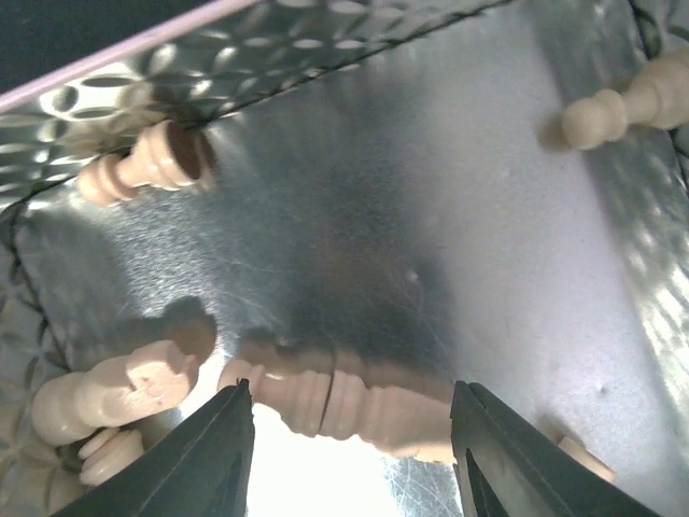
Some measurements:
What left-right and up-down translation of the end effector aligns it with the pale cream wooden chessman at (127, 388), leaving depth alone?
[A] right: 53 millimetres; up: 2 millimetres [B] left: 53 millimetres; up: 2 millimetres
B
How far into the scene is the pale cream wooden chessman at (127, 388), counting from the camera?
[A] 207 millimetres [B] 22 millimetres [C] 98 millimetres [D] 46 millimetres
C
